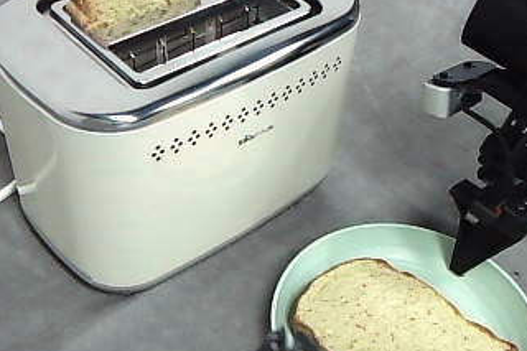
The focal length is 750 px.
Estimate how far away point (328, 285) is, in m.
0.56
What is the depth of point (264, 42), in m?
0.49
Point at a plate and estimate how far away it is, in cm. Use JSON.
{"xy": [485, 294], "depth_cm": 57.2}
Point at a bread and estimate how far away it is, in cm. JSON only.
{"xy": [401, 340], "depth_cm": 52.8}
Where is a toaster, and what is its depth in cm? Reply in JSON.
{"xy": [160, 142], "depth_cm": 45.4}
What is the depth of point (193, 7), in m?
0.51
